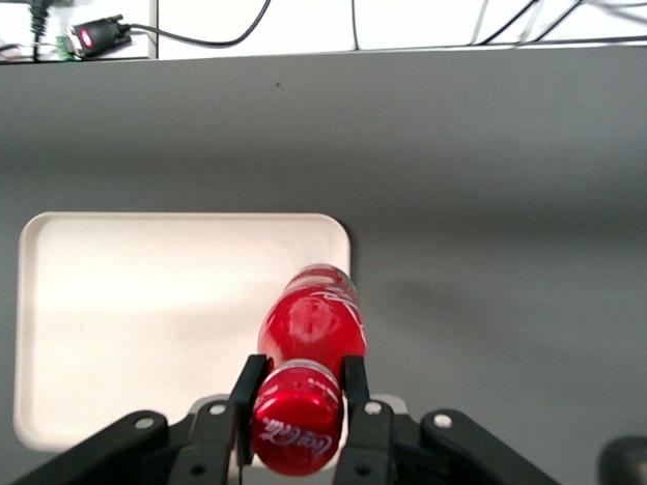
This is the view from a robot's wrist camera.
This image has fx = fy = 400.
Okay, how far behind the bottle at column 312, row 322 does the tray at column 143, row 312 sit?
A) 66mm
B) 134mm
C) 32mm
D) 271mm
D)

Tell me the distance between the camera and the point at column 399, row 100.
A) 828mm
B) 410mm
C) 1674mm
B)

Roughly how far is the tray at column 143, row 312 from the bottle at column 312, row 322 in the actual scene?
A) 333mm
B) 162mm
A)

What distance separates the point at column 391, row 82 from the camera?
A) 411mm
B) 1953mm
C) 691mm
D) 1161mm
A)

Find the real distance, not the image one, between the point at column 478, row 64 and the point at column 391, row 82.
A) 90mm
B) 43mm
A)

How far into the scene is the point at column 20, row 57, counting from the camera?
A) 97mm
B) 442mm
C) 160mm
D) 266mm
B)

